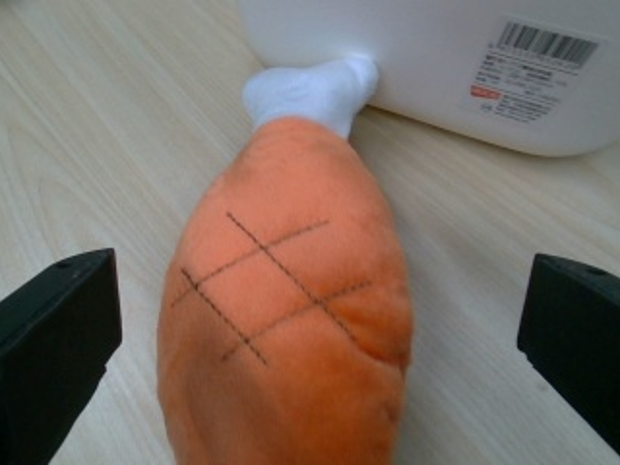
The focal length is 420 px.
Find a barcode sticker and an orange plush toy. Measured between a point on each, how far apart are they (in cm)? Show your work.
Barcode sticker: at (535, 66), depth ≈ 12.8 cm
Orange plush toy: at (293, 310), depth ≈ 10.7 cm
Difference across the image ≈ 10.3 cm
Depth difference = 12.8 − 10.7 = 2.1 cm
Total distance = √(difference across the image² + depth difference²) = √(10.3² + 2.1²) = 10.5 cm
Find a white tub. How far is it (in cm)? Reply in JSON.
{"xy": [465, 66], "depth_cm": 14.0}
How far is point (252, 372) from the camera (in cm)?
10.3
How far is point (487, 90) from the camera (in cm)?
14.4
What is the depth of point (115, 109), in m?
0.21
